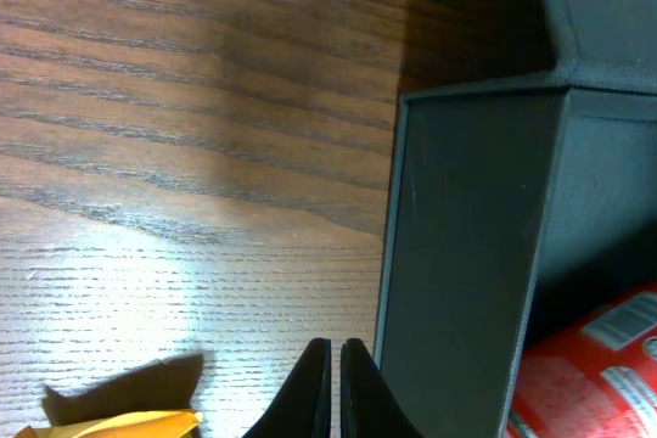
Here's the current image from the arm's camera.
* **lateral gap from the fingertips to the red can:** right: 4.3 inches
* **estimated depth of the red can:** 5.9 inches
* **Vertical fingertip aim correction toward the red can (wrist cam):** down
